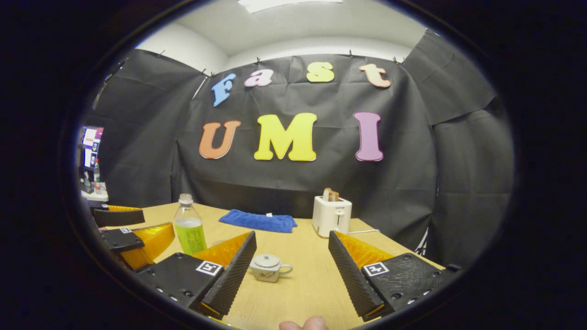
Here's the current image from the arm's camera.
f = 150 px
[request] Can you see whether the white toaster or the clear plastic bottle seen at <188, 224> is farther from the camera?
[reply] The white toaster
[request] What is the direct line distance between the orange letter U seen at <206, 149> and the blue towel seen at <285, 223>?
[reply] 30.8 inches
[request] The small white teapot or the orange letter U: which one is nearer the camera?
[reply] The small white teapot
